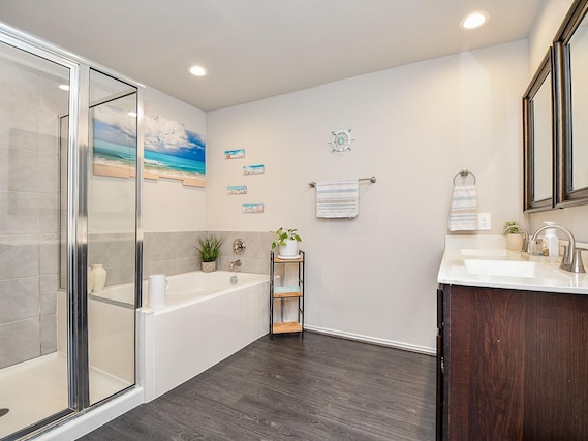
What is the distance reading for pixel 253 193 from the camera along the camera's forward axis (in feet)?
10.8

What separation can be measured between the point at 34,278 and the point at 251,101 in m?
2.52

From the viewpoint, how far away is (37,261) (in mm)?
2156

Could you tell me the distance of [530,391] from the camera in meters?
0.89

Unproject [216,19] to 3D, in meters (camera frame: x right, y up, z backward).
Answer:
(-0.52, 1.35, -2.00)

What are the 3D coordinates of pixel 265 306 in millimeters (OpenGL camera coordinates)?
(-281, -844, -2924)

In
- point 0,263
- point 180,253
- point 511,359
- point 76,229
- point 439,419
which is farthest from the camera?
point 180,253

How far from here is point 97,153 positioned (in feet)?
5.88

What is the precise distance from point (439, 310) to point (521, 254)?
114 centimetres

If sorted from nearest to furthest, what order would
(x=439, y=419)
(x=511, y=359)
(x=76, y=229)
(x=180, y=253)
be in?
(x=511, y=359) → (x=439, y=419) → (x=76, y=229) → (x=180, y=253)

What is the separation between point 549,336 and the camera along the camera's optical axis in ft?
2.85

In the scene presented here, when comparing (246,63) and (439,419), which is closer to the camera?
(439,419)

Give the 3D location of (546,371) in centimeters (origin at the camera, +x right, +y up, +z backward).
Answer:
(76, -45, -87)

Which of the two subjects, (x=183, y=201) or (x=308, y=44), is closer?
(x=308, y=44)

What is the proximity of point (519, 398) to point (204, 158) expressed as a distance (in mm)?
3473

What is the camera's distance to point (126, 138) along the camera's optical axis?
6.38ft

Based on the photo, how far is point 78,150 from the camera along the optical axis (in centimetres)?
168

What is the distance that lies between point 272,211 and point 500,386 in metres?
2.52

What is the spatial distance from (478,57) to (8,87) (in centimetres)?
330

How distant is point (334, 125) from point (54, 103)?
84.0 inches

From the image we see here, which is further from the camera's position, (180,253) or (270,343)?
(180,253)

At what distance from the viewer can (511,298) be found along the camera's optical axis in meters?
0.91

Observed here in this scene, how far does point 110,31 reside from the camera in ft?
6.96
